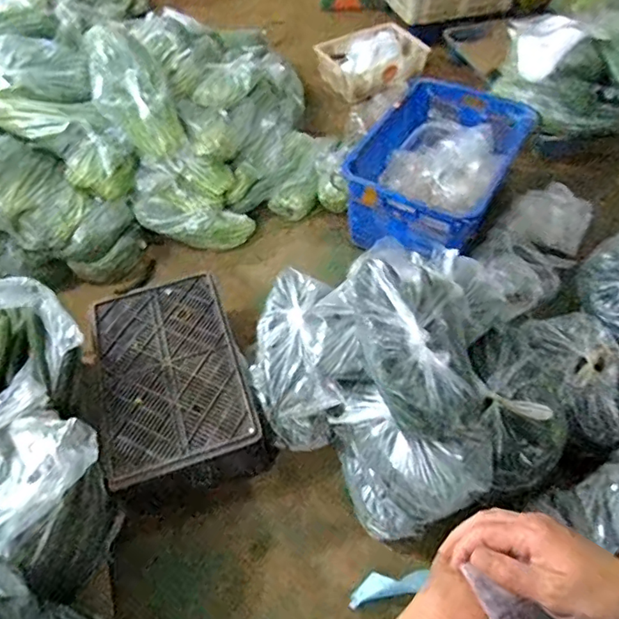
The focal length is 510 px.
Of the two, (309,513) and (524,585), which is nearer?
(524,585)

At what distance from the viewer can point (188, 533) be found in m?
1.336

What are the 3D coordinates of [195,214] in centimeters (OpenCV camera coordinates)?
(-41.3, -34.4, 182.9)

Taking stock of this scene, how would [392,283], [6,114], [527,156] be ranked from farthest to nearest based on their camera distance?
[527,156]
[6,114]
[392,283]

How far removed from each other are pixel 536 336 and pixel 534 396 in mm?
347

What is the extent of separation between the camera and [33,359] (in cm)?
122.0

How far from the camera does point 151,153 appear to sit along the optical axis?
175.6cm

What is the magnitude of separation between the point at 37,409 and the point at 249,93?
1.298 m

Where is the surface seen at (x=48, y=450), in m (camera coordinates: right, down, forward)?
(-0.558, 0.300, 1.091)

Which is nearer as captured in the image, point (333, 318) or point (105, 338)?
point (333, 318)

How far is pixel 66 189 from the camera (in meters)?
1.651

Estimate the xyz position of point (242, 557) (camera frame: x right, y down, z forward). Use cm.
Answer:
(-17.4, 64.1, 135.1)

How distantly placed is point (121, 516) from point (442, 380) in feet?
2.856

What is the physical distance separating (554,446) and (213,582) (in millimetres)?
870

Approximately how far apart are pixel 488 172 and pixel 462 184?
0.101 metres

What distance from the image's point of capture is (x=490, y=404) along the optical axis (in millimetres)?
1146

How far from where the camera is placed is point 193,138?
1.792m

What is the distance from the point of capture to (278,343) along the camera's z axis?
47.05 inches

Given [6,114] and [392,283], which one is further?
[6,114]

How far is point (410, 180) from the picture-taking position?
70.53 inches

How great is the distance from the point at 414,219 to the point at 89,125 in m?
1.127

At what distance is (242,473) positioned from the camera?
1456 millimetres

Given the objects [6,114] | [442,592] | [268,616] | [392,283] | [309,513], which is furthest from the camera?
[6,114]
